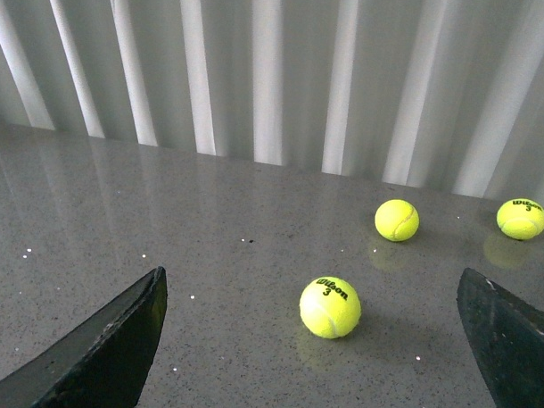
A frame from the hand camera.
the spot at pixel 360,360 depth estimate: 376 mm.
sensor-to-spot at pixel 218,339 distance: 393 mm.
distance from camera to the spot at pixel 477,232: 594 mm.
the spot at pixel 102,58 distance to camera: 772 mm.
lens-to-spot at pixel 10,284 distance: 454 mm.
